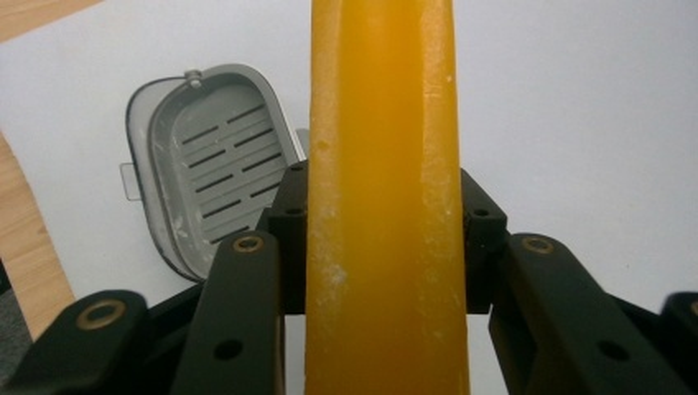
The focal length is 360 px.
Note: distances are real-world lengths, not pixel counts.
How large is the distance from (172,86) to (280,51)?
0.303 ft

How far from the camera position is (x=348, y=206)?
0.071 meters

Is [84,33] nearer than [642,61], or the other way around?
[84,33]

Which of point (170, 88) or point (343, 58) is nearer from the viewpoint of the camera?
point (343, 58)

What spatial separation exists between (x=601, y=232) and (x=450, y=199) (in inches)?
9.40

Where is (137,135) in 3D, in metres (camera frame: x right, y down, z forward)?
(-0.113, -0.033, 0.189)

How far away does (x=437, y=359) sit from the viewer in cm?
6.7

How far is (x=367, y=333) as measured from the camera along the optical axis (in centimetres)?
6.8

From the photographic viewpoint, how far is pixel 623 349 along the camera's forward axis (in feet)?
0.171

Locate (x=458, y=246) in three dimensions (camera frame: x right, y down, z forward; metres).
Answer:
(0.022, 0.010, 0.071)

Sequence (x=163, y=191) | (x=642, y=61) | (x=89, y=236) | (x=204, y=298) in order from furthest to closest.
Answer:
(x=642, y=61) > (x=89, y=236) > (x=163, y=191) > (x=204, y=298)

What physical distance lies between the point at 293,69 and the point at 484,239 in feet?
0.737

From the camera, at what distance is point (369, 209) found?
0.233 feet

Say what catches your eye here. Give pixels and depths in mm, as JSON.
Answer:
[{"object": "grey soap dish", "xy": [209, 168], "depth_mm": 213}, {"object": "bar", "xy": [382, 204], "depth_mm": 71}]

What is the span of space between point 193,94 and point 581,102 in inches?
11.04

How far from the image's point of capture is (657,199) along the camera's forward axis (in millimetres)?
258

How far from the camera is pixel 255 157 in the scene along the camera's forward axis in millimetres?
209

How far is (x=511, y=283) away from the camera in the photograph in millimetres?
74
